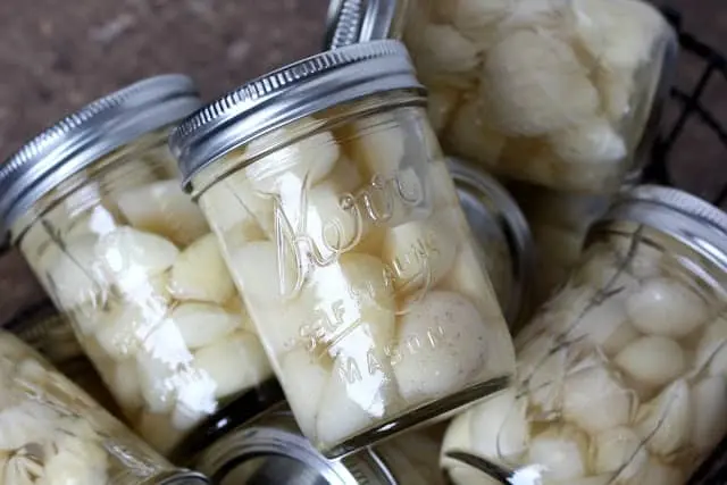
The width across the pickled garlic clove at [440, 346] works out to 3 cm.
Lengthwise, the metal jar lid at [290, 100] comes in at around 9 cm.
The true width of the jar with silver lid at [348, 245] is 8 cm.
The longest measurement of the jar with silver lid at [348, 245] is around 13 cm.
